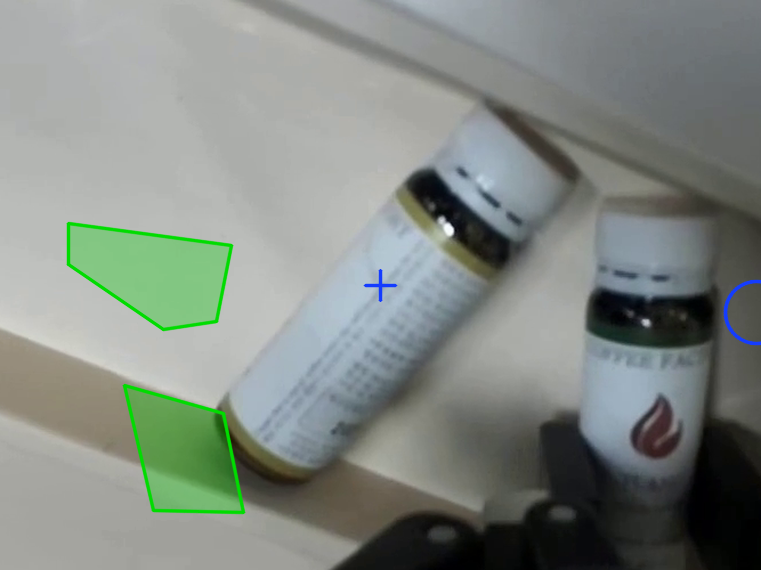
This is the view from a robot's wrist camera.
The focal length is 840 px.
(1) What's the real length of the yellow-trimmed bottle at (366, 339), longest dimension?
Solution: around 8.0 cm
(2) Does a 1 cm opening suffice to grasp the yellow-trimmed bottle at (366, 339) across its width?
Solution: no
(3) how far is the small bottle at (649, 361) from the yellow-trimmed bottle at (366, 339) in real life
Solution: around 4.9 cm
